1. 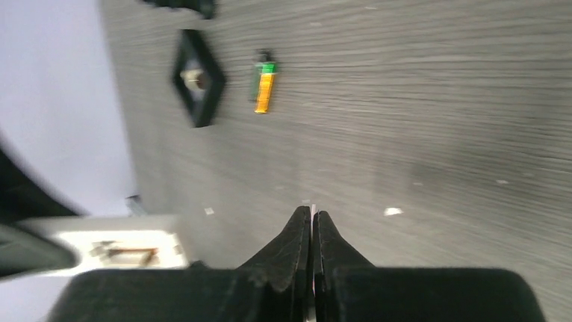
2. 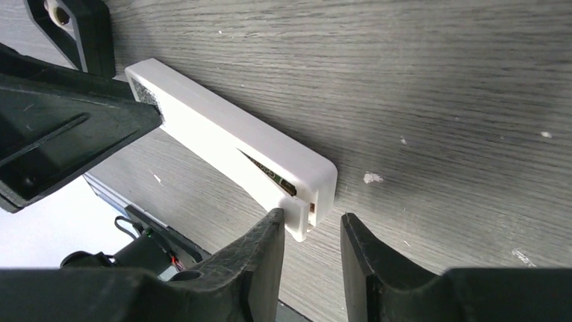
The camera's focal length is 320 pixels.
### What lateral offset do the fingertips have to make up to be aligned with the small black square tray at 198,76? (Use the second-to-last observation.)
11.6 cm to the left

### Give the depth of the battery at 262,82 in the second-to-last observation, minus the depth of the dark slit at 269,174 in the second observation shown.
9.9 cm

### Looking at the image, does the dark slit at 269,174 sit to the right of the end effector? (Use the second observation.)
no

